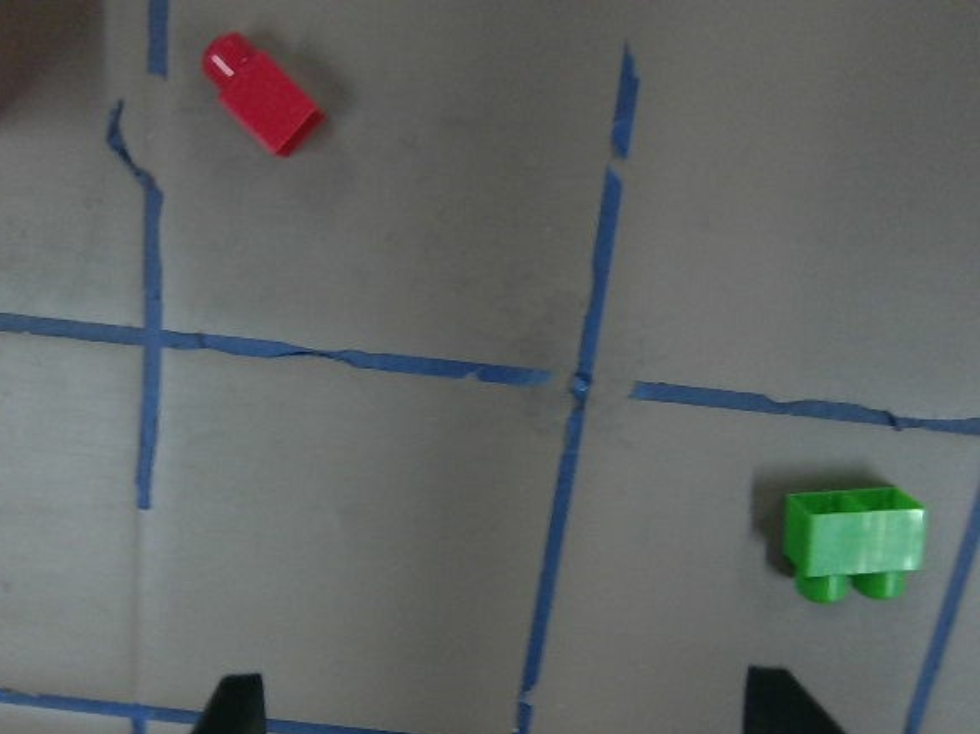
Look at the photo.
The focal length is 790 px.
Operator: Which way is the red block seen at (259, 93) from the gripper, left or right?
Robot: Left.
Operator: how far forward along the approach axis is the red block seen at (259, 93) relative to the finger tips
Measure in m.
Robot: About 0.231 meters along the axis.
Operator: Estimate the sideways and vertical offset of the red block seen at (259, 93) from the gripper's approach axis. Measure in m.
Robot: It's 0.098 meters to the left and 0.180 meters up in the gripper's frame.
